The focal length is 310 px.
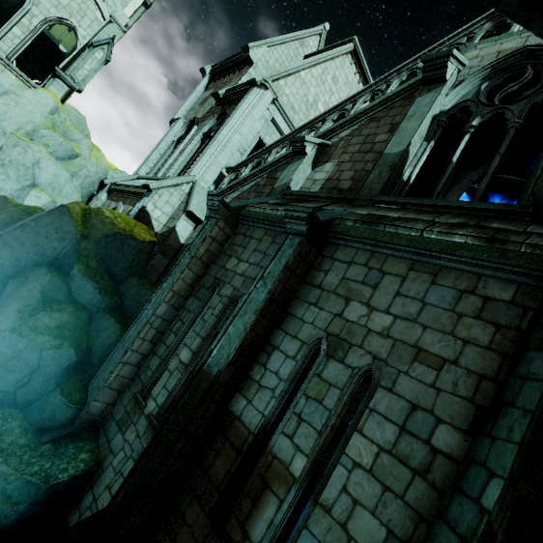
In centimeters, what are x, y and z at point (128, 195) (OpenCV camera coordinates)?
(-671, -353, 1479)

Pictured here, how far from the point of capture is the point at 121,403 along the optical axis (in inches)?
287

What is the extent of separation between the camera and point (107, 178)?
17431mm

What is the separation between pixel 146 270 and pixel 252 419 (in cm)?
798

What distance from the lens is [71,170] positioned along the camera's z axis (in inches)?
614

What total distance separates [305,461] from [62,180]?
55.0ft

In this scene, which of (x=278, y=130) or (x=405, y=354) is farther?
(x=278, y=130)

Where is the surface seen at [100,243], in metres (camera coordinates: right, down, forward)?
(-4.86, -0.77, 8.92)

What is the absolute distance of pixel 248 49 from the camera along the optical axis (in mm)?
16517

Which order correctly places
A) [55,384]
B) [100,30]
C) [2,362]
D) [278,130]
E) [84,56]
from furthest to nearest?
[100,30], [84,56], [278,130], [55,384], [2,362]

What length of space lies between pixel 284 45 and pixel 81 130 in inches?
478

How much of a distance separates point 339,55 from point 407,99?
9.68 metres

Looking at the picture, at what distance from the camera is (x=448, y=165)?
6697 mm

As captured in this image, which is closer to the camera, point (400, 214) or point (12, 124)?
point (400, 214)

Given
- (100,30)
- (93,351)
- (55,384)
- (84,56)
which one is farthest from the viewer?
(100,30)

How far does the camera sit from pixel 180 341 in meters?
7.32

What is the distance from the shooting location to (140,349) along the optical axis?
7435mm

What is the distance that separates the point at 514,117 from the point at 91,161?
17.4 meters

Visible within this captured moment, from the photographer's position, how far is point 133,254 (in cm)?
961

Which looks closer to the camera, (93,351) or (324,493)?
(324,493)

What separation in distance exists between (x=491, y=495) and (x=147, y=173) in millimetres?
18707

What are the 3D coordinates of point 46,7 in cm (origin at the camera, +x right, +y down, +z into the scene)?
(-1326, -1559, 1920)

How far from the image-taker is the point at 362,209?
6.52 m
